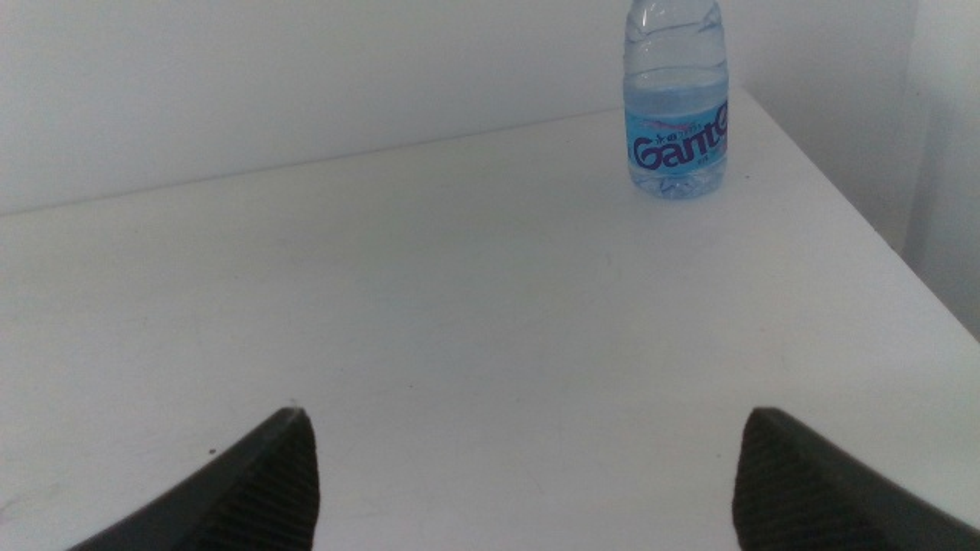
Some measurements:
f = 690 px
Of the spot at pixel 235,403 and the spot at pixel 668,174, the spot at pixel 235,403 is lower.
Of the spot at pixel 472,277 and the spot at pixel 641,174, the spot at pixel 641,174 is higher.
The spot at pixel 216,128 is 4 centimeters above the work surface.
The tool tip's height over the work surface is 15 centimeters.
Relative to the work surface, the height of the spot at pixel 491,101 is 2 centimeters.
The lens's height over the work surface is 24 centimeters.
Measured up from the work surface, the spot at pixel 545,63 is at 5 centimeters.
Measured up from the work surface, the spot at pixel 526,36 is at 7 centimeters.
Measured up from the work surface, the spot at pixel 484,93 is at 3 centimeters.
